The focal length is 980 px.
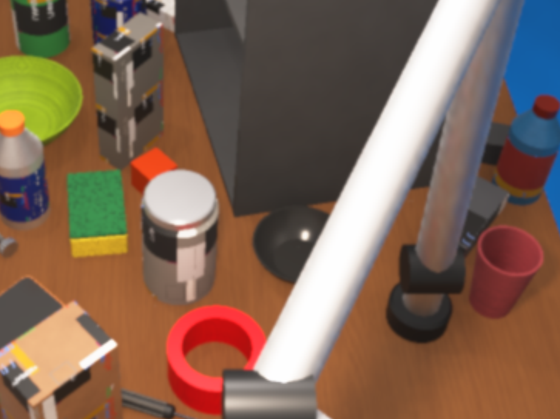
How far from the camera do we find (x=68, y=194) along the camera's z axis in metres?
1.186

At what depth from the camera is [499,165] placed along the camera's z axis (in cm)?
127.9

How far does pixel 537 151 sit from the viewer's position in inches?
47.89

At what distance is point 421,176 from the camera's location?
1.278m

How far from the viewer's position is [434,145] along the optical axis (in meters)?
1.238

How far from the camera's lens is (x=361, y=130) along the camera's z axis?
117.9 cm

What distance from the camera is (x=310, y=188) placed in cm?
123.5

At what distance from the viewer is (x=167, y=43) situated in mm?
1450
